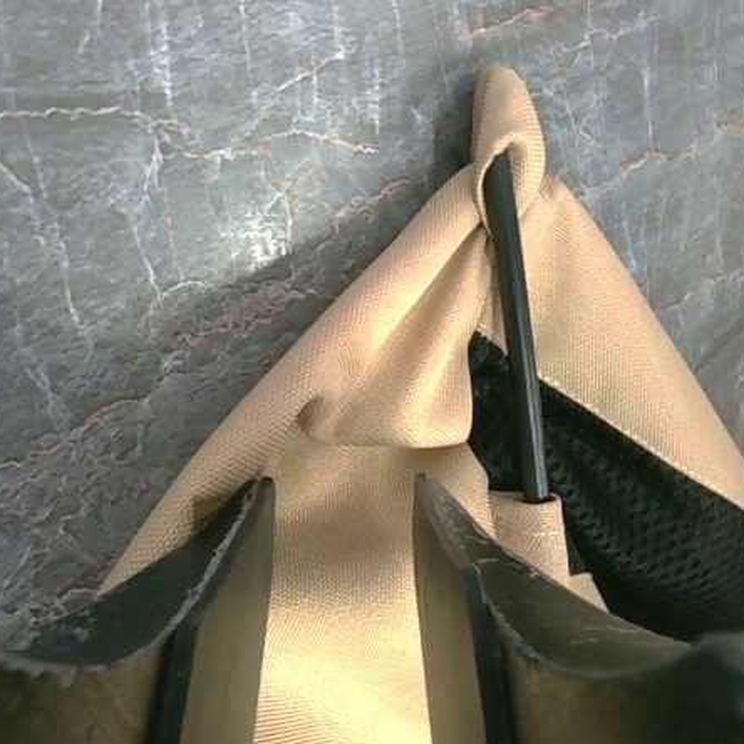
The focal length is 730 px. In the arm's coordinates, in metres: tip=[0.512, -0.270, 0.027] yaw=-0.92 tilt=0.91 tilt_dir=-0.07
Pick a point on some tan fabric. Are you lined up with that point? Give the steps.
Tan fabric: at (351, 423)
Going straight down, the gripper lands at: (323, 486)
Gap right in the picture ≈ 0.005 m
Gap up in the picture ≈ 0.014 m
Picture right, in the arm's axes = (cos(yaw), sin(yaw)) = (cos(-0.92), sin(-0.92)) = (0.606, -0.796)
Picture up, in the arm's axes = (-sin(yaw), cos(yaw)) = (0.796, 0.606)
Move = gap right × picture right + gap up × picture up = 0.005 × (0.606, -0.796) + 0.014 × (0.796, 0.606) = (0.014, 0.005) m
Target = tip + move = (0.512, -0.270) + (0.014, 0.005) = (0.526, -0.265) m
Length of the move = √(0.014² + 0.005²) = 0.015 m
Lined up (within 0.02 m)? 0.015 < 0.02, so yes
